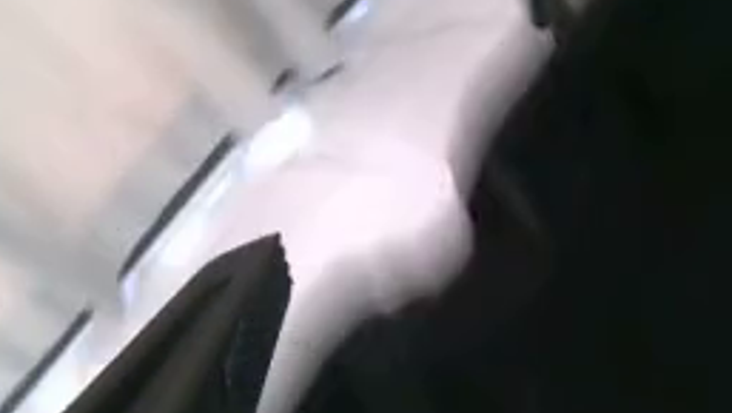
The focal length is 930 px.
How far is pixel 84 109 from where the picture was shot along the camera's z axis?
153.9 centimetres

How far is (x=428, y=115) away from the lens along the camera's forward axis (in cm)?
157.7

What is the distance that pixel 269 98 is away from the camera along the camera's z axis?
165.8cm

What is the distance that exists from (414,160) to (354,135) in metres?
0.138

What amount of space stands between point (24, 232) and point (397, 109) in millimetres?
597

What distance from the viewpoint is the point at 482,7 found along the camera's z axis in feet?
5.460

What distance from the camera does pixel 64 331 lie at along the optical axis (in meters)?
1.615

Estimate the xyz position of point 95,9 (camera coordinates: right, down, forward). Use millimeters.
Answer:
(-378, -281, 1487)

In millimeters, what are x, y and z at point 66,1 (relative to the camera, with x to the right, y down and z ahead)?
(-408, -286, 1456)

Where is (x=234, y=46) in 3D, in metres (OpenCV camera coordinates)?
(-0.198, -0.253, 1.598)

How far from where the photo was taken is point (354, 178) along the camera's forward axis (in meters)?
1.571

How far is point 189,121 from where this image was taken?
1656 millimetres

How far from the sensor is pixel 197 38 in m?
1.547

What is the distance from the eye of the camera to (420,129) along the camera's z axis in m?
1.570
